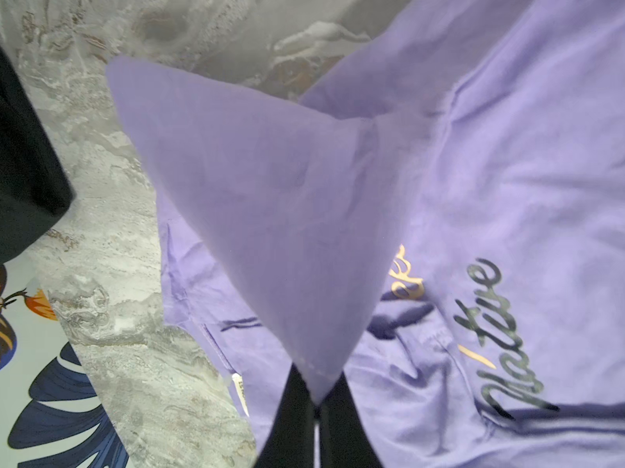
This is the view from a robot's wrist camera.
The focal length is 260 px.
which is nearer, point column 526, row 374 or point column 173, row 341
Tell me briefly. Going with point column 526, row 374.
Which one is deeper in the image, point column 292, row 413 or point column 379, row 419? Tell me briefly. Point column 379, row 419 is farther.
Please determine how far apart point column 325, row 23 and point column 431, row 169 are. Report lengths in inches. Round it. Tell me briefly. Around 4 inches.
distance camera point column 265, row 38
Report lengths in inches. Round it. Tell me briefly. Roughly 6 inches.
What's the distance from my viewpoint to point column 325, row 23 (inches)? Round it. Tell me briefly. Its depth is about 6 inches.
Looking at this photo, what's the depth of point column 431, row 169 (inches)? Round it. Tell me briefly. Point column 431, row 169 sits about 6 inches away.
